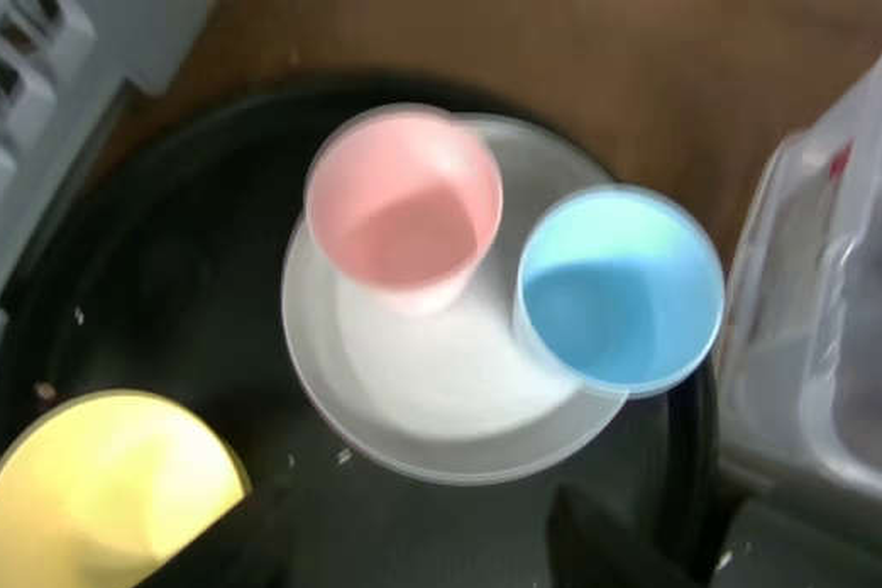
| the yellow bowl near x=121, y=477 depth along approach from the jaw tips (centimetres) | 14.2 |
| the round tray near x=146, y=307 left-right relation to gripper | left |
| the yellow bowl near x=121, y=477 horizontal offset from tool tip (centimetres; positive means right) | -15.1 |
| fingertip plane to the round tray near x=146, y=307 (centimetres) | 20.4 |
